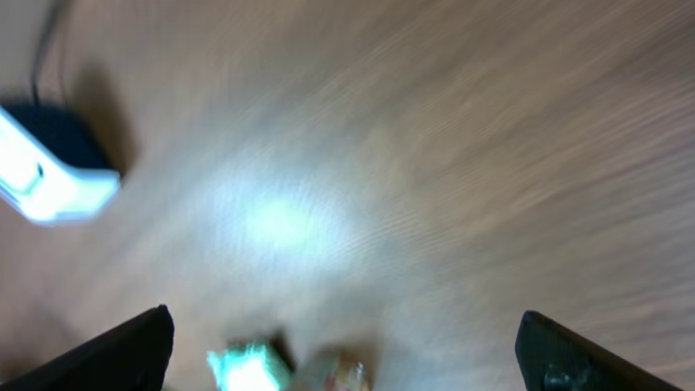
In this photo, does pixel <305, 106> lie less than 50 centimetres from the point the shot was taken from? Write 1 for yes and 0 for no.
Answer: 1
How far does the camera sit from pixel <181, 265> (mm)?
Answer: 376 millimetres
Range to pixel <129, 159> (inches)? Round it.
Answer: 15 inches
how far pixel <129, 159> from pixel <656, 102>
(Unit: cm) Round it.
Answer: 43 centimetres
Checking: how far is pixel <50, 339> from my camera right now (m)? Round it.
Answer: 0.53 metres
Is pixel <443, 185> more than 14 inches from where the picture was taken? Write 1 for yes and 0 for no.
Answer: 0
